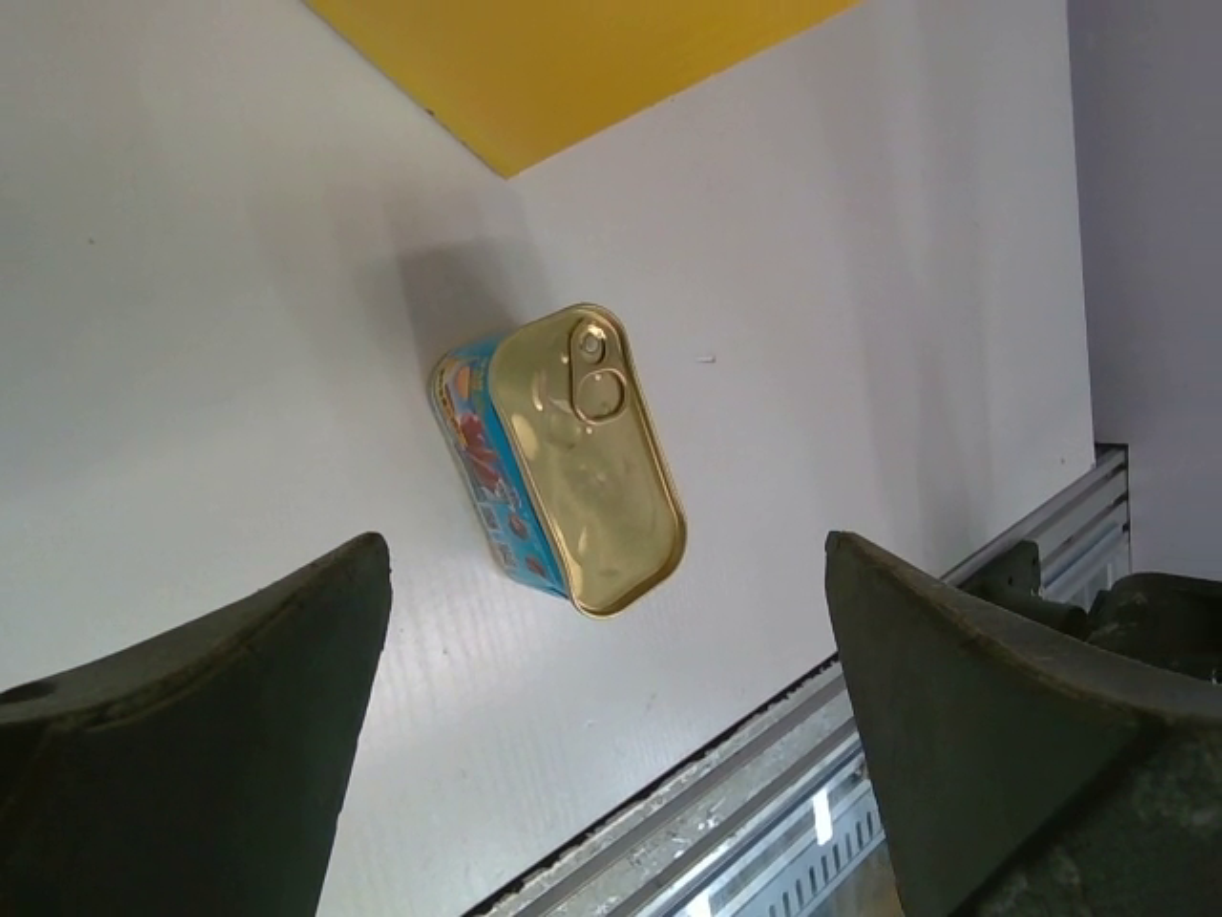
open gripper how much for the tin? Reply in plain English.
Close to 6.8 centimeters.
